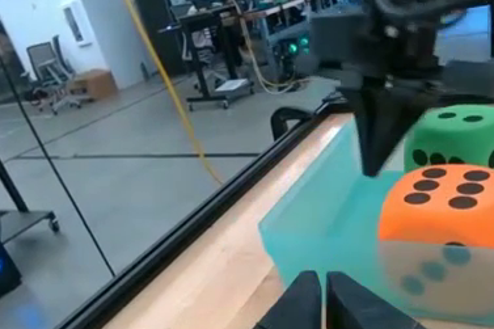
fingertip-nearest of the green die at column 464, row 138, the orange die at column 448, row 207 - the orange die
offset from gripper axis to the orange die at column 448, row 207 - 94 mm to the right and 33 mm down
